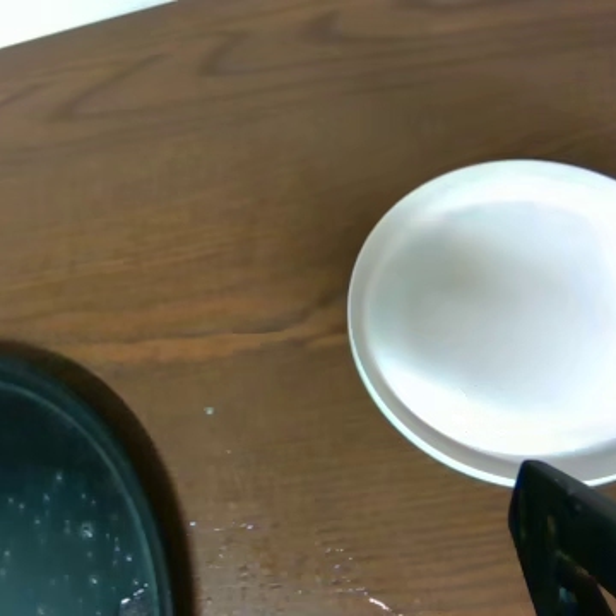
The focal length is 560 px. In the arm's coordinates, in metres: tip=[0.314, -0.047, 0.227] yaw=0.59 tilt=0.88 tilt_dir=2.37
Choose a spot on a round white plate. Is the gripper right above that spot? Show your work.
Round white plate: at (538, 322)
Going straight down, the gripper lands at: (332, 543)
Gap right in the picture ≈ 0.125 m
Gap up in the picture ≈ 0.117 m
Picture right, in the arm's axes = (cos(yaw), sin(yaw)) = (cos(0.59), sin(0.59)) = (0.831, 0.556)
Picture up, in the arm's axes = (-sin(yaw), cos(yaw)) = (-0.556, 0.831)
Move = gap right · picture right + gap up · picture up = 0.125 · (0.831, 0.556) + 0.117 · (-0.556, 0.831) = (0.039, 0.167) m
Target = tip + move = (0.314, -0.047) + (0.039, 0.167) = (0.353, 0.120) m
Length of the move = √(0.039² + 0.167²) = 0.171 m
Lined up (within 0.02 m)? 0.171 ≥ 0.02, so no
